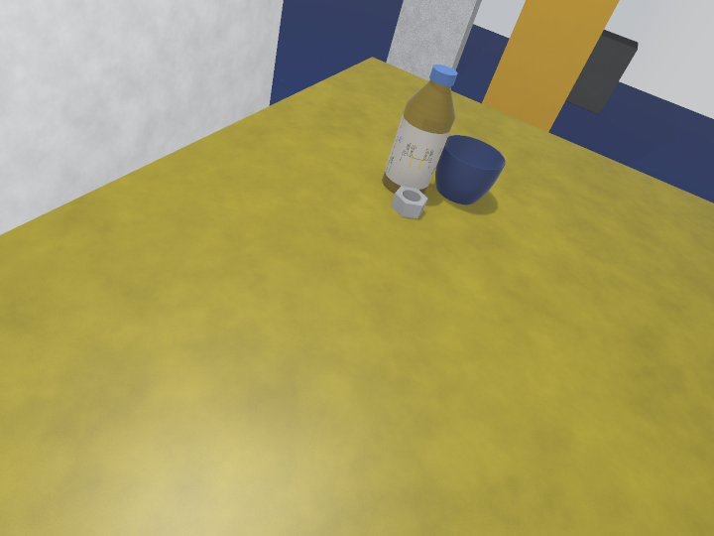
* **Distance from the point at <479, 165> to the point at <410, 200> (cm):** 13.8 cm
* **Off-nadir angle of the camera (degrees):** 50°
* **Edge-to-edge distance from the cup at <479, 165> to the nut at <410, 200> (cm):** 4.5 cm
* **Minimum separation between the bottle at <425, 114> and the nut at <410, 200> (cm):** 0.5 cm
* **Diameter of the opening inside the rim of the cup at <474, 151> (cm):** 8.5 cm
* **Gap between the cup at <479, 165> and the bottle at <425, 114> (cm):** 0.5 cm
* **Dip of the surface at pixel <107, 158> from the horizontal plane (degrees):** 90°
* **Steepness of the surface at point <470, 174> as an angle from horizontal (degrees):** 88°
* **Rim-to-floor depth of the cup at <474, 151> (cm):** 6.1 cm
